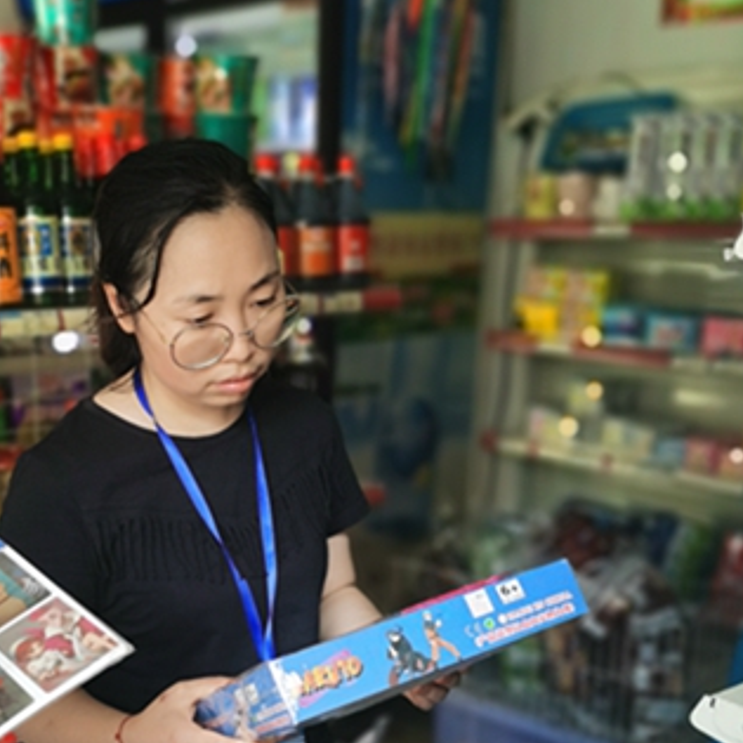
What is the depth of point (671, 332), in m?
2.258
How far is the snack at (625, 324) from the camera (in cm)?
235.6
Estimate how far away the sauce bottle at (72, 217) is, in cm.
178.7
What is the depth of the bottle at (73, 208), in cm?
178.7
